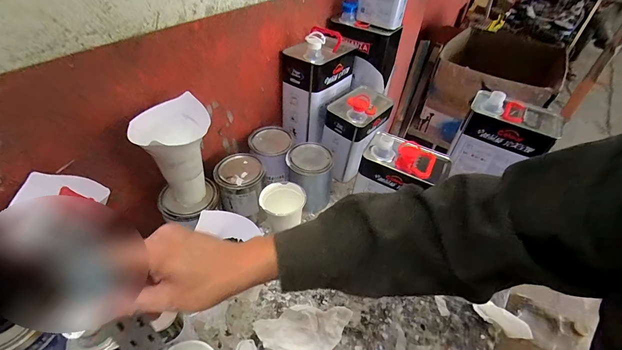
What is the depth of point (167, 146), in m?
0.478
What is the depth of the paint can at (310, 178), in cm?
72.1
